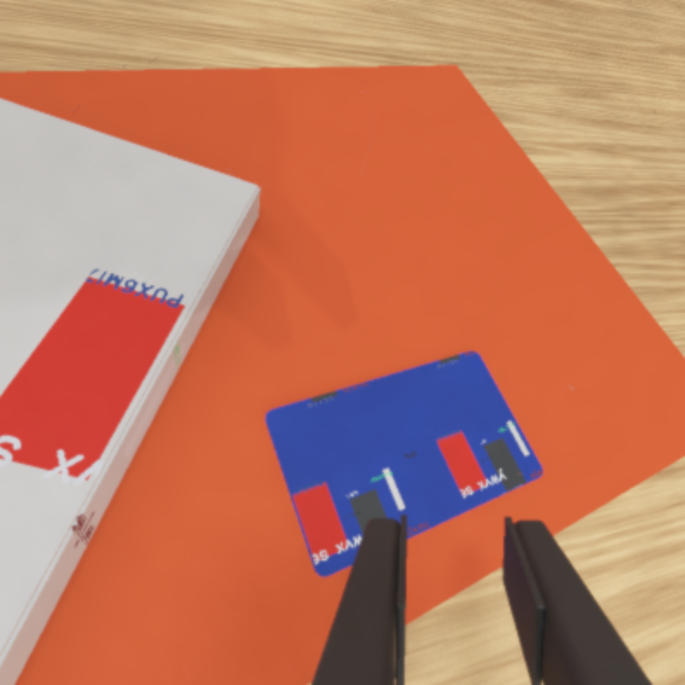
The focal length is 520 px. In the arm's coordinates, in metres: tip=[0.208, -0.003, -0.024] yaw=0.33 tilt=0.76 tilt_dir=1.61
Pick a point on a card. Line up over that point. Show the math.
Card: pixel (398, 454)
Spot straight below the gripper: (391, 584)
Offset right in the picture: about 0.001 m
Offset up in the picture: about 0.040 m
Picture right, in the arm's axes = (cos(yaw), sin(yaw)) = (cos(0.33), sin(0.33)) = (0.946, 0.324)
Picture up, in the arm's axes = (-sin(yaw), cos(yaw)) = (-0.324, 0.946)
Move = offset right * picture right + offset up * picture up = 0.001 * (0.946, 0.324) + 0.040 * (-0.324, 0.946) = (-0.012, 0.038) m
Goal = tip + move = (0.208, -0.003) + (-0.012, 0.038) = (0.196, 0.035) m
Distance to move = sqrt((-0.012)^2 + 0.038^2) = 0.040 m
Lined up before the move (within 0.02 m)? 0.040 >= 0.02, so no
